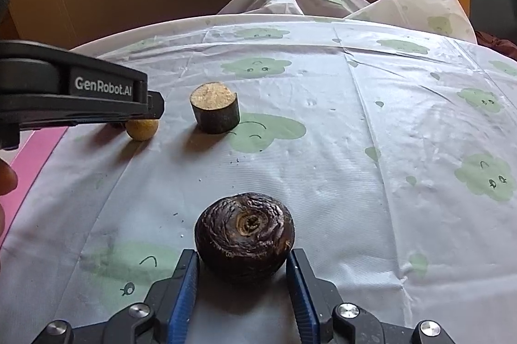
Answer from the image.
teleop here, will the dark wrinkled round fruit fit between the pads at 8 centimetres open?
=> yes
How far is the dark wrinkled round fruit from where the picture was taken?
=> 11.4 centimetres
